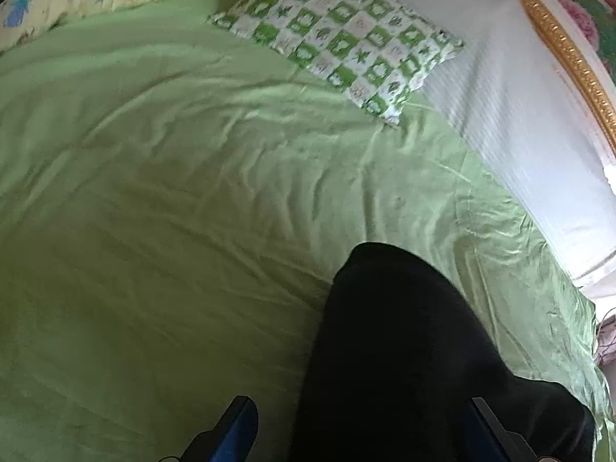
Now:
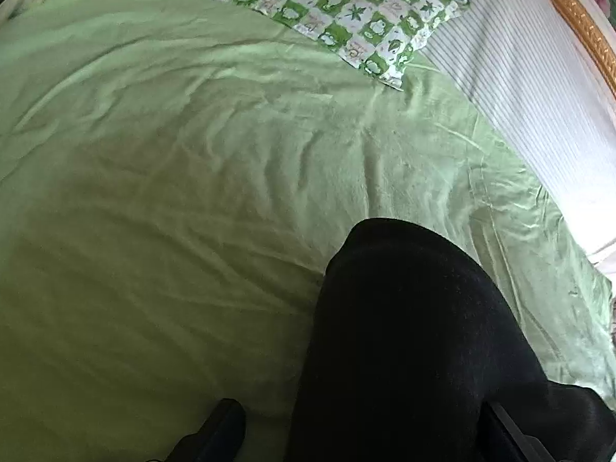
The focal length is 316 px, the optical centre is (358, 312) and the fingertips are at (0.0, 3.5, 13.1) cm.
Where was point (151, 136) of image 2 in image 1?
[200, 167]
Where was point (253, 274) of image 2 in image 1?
[281, 279]
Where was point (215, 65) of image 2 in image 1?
[243, 106]
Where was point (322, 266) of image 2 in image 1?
[330, 277]
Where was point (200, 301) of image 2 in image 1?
[246, 294]
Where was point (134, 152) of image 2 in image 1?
[188, 179]
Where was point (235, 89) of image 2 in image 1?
[261, 130]
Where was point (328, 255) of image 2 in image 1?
[333, 269]
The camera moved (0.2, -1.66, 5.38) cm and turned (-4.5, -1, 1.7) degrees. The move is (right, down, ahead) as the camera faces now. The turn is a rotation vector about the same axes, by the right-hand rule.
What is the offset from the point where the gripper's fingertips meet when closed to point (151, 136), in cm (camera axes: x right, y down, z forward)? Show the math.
In image 1: (200, 167)
Lens distortion: too large to triangulate
Estimated depth ≈ 12.3 cm
Right of the camera ≈ -11.2 cm
Down from the camera ≈ -9.5 cm
Offset = (right, down, depth) − fingertips = (-11.2, -9.5, 12.3) − (0.0, 3.5, 13.1) = (-11.2, -13.0, -0.8) cm
Between the fingers? no
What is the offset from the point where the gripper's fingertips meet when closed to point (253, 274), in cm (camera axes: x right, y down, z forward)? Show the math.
In image 1: (281, 279)
Lens distortion: small
Without the rotation = (281, 279) rotated by (4.5, 1, -1.7) degrees = (285, 256)
Parallax in x = 285 − 253 = 32 px
Pixels from centre = 285 − 358 = -73 px
Depth = (focal length × move right − pixels from centre × move ahead) ÷ parallax = (316 × 0.2 − (-73) × 5.38) ÷ 32 = (63.2 − (-392.74)) ÷ 32 = 455.94 ÷ 32 = 14.2 cm
Right of the camera ≈ -4.9 cm
Down from the camera ≈ -1.8 cm
Offset = (right, down, depth) − fingertips = (-4.9, -1.8, 14.2) − (0.0, 3.5, 13.1) = (-4.9, -5.3, 1.1) cm
Between the fingers? no
